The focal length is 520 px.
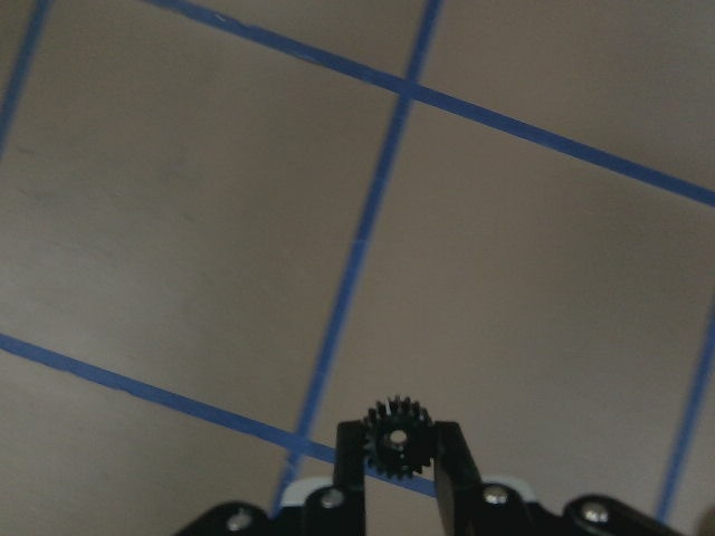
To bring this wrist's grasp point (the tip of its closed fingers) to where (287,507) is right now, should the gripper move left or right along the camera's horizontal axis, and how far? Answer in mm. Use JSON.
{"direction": "left", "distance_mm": 27}

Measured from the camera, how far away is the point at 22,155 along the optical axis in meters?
0.314

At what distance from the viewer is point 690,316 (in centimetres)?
29.8

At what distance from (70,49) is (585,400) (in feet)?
1.209

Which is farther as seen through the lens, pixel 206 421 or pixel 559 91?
pixel 206 421

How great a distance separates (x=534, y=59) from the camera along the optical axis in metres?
0.294

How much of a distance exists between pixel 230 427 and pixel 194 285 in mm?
89

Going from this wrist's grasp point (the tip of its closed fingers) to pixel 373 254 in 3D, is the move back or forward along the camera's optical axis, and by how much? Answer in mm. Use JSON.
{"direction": "forward", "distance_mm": 146}

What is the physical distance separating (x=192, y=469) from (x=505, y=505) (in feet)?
0.857

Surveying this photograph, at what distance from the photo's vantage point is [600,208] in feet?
0.973

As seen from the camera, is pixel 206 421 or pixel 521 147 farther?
pixel 206 421

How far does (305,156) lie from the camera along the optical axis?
0.998 feet

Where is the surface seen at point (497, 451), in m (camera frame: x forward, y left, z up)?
(0.309, -0.082, -0.109)

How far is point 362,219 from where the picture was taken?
30.5 cm

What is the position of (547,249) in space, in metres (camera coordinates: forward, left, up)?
(0.300, -0.109, 0.011)

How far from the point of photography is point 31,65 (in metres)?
0.310

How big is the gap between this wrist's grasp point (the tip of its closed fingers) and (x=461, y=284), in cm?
15.9

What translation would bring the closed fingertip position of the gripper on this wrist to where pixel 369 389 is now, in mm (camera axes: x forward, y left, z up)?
(151, 6, -15)

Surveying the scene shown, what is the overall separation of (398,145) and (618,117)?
12.5 centimetres

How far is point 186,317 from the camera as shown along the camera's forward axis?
0.315 meters

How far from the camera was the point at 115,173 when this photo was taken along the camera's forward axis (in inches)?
12.25

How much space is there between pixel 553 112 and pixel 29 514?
407mm

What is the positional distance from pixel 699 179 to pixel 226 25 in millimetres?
285

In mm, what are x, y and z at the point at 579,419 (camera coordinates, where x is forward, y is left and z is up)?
(305, -129, -89)
